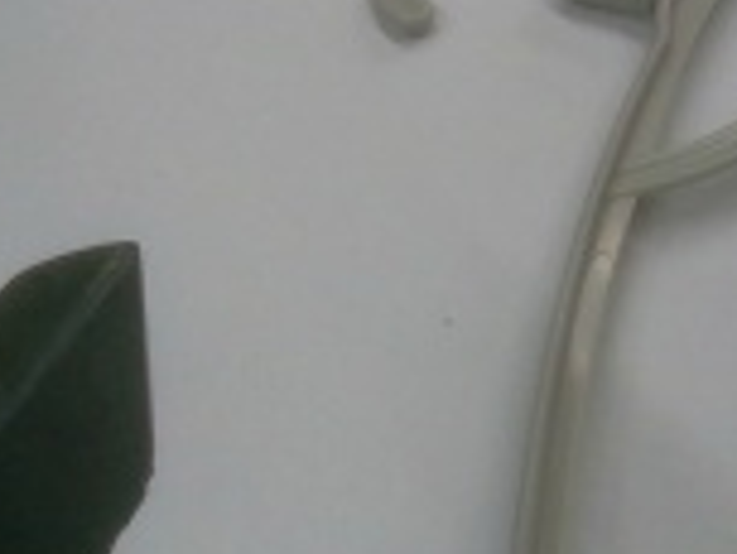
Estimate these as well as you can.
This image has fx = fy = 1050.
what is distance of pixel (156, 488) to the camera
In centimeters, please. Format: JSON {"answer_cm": 21.4}
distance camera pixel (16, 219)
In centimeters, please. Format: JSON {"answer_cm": 26.5}
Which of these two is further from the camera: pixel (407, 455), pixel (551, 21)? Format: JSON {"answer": "pixel (551, 21)"}
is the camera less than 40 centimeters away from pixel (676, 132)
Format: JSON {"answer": true}
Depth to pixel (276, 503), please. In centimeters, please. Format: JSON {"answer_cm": 20.6}
